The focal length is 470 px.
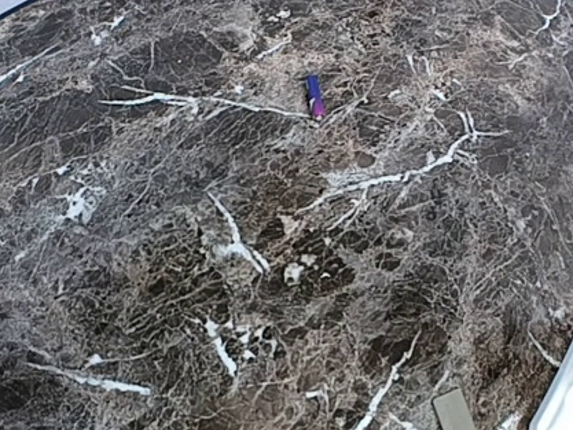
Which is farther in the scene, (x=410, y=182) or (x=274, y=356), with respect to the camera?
(x=410, y=182)

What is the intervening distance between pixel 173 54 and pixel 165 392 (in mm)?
278

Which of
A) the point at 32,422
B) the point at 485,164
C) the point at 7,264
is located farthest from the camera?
the point at 485,164

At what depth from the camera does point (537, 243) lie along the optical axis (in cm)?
36.3

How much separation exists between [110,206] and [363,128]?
0.21m

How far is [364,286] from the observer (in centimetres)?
32.4

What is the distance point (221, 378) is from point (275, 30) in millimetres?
306

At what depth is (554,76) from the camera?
1.515 ft

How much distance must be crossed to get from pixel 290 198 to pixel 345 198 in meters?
0.04

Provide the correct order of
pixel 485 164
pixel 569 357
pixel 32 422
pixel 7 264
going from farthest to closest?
pixel 485 164 → pixel 569 357 → pixel 7 264 → pixel 32 422

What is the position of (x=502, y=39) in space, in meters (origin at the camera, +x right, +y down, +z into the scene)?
(0.246, -0.196, 0.471)

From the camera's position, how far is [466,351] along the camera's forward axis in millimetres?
315

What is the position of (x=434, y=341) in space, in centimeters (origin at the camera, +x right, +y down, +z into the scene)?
(10.6, 8.7, 31.4)

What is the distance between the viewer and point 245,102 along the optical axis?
0.38 m

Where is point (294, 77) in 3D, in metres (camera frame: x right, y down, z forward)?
(0.009, -0.118, 0.394)

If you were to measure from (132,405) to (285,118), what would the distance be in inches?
9.54

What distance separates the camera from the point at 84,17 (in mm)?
396

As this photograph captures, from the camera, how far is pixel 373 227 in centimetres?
34.4

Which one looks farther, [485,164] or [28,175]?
[485,164]

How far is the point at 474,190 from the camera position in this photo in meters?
0.37

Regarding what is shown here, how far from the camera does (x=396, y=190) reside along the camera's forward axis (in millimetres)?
361

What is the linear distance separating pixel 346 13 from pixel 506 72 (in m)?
0.18
